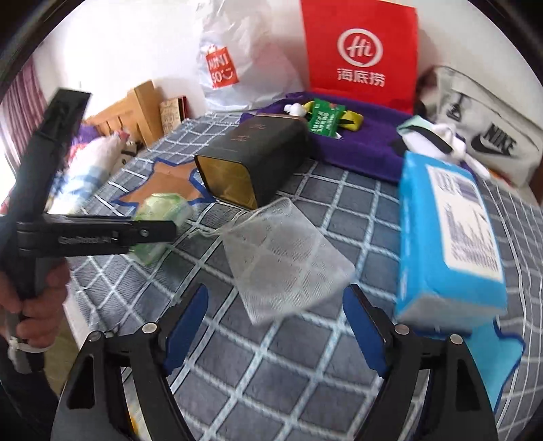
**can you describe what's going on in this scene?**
a gripper with black fingers is reaching over a table covered in a dark checkered cloth, with a pale, flat piece lying in the middle. around it are a dark box, a blue and white box, some green packets and a purple cloth, with a red bag and white bags at the back. on the left, a hand is holding another black gripper device.

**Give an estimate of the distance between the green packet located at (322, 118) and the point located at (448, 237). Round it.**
27 cm

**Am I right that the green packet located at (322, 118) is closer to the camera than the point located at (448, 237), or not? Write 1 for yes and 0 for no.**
0

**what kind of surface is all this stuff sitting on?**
a table with a dark checkered cloth

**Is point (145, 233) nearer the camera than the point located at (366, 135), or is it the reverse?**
Point (145, 233)

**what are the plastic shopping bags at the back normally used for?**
they're normally used for carrying things home from a store.

